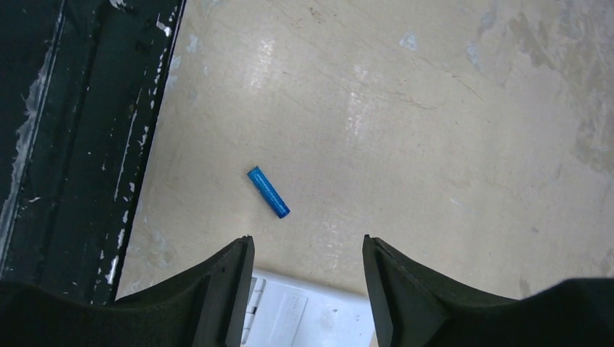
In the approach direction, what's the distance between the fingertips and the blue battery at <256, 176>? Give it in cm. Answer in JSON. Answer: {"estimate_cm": 7.5}
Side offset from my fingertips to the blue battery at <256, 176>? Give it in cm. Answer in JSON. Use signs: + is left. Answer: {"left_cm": 3.9}
